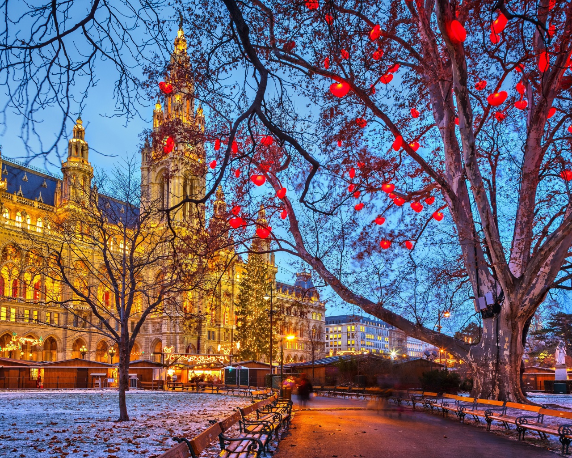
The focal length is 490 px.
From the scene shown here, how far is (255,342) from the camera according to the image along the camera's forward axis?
6306 cm

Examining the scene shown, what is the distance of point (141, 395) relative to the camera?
90.8 ft

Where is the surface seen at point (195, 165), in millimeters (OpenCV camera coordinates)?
(-3445, -2413, 18734)

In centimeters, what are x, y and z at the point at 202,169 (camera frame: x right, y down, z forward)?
(-318, -225, 1877)

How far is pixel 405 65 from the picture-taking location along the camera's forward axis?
1702 centimetres

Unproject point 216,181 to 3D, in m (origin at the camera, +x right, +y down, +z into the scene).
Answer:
(-0.66, -0.45, 4.69)

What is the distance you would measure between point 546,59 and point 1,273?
54129 millimetres

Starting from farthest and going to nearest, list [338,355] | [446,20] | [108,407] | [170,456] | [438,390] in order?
1. [338,355]
2. [438,390]
3. [108,407]
4. [446,20]
5. [170,456]

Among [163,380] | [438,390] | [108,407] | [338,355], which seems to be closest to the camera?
[108,407]

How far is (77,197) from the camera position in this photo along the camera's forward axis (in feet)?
82.3

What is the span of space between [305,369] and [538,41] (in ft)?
118

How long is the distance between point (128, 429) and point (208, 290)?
199 inches

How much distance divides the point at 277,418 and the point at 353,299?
4.72 meters

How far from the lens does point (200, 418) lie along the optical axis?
14164 millimetres

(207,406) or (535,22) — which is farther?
(207,406)

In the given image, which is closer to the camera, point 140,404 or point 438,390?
point 140,404

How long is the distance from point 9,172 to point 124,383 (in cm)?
1060

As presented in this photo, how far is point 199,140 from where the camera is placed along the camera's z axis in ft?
54.4

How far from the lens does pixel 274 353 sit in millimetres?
71438

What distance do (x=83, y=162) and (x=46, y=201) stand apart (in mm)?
7899

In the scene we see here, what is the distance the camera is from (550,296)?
20000 mm

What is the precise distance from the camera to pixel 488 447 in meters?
9.52

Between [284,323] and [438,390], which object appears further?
[284,323]
